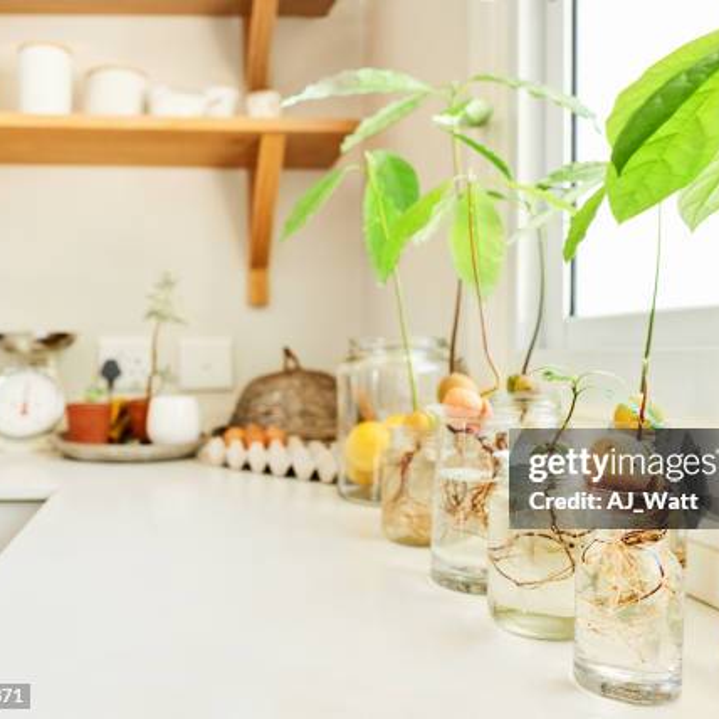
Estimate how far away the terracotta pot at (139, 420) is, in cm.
142.6
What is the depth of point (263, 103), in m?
1.519
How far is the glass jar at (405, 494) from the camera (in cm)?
77.3
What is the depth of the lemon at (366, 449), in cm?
99.8
